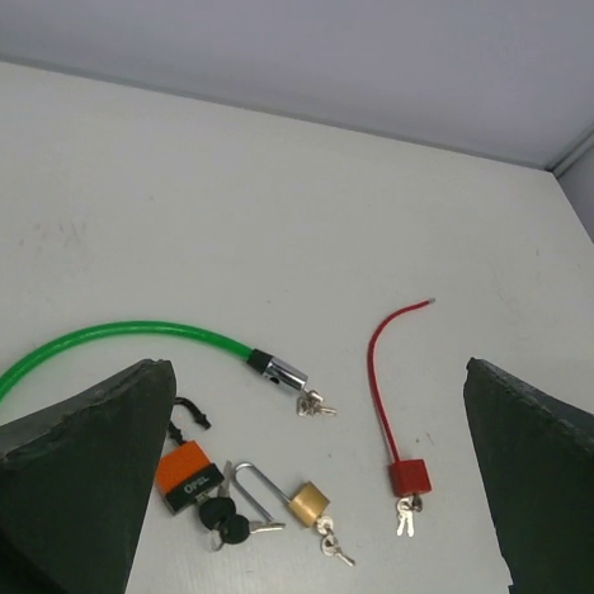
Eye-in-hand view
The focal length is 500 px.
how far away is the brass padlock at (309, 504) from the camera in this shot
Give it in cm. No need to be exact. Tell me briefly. In this image, the depth of the brass padlock at (309, 504) is roughly 42 centimeters.
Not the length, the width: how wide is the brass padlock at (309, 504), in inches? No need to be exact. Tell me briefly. To grasp the brass padlock at (309, 504), the gripper must open about 1 inch.
